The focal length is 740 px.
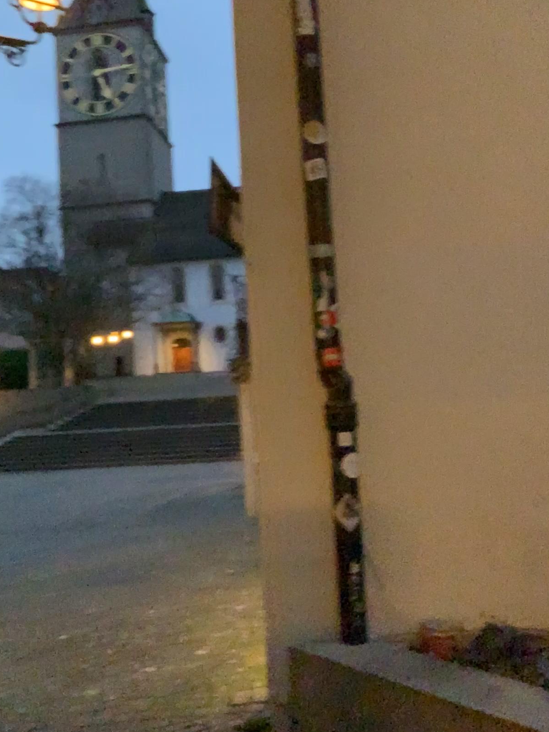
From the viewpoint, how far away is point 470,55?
111 inches

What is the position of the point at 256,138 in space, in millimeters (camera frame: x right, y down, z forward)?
(-69, -902, 2880)

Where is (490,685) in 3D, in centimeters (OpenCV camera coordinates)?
(66, 98, 232)

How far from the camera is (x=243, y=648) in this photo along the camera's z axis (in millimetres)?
4621

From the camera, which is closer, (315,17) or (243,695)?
(315,17)

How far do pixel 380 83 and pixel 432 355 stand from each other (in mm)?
1083

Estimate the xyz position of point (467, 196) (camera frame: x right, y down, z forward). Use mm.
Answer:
(741, -651, 2823)

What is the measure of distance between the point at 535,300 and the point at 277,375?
3.34 ft

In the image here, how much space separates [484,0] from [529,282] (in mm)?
1115

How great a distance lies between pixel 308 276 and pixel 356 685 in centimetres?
145

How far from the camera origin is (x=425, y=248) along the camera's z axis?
2.83m

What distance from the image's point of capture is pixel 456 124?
2.83 meters

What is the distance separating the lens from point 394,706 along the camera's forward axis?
239cm

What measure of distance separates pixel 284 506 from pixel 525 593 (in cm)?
94

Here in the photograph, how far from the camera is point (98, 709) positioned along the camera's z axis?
3.96 metres

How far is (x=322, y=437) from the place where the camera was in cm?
283

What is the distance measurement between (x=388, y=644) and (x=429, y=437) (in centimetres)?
76

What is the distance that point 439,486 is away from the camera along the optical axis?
2825 millimetres

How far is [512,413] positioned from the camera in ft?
9.19

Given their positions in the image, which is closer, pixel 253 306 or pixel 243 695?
pixel 253 306

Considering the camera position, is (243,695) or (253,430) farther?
(243,695)
